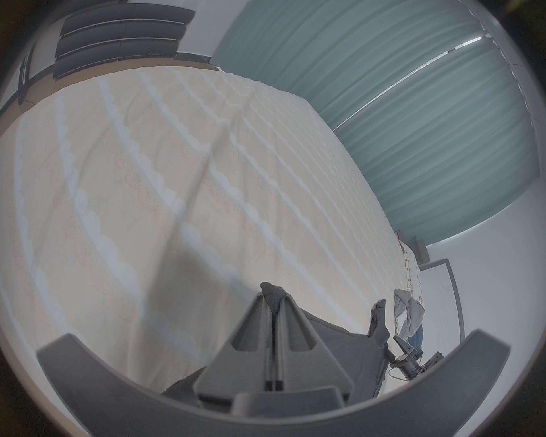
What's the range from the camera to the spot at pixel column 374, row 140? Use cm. 105.5 centimetres.
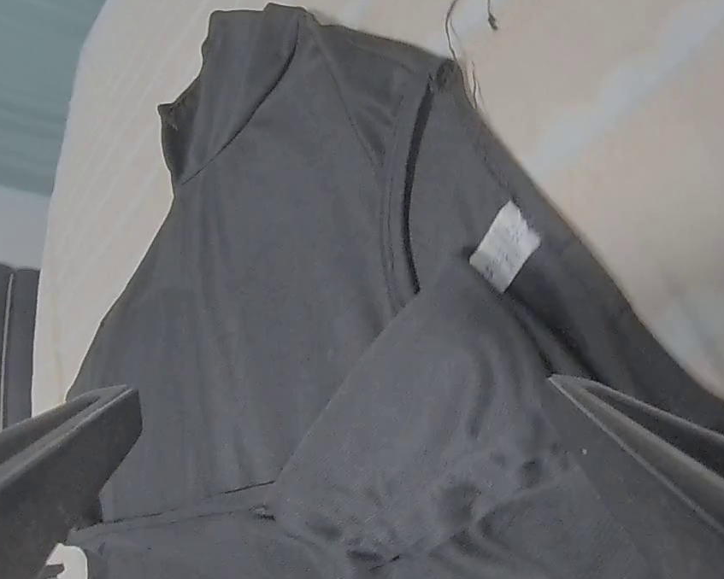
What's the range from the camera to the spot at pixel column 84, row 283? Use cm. 60.4 centimetres.
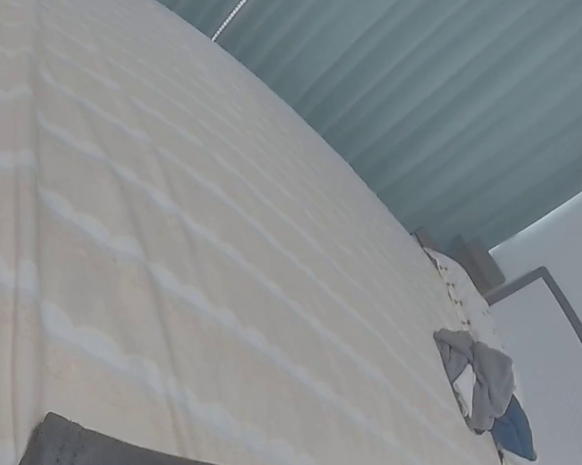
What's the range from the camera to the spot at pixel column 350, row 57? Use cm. 155.3 centimetres.
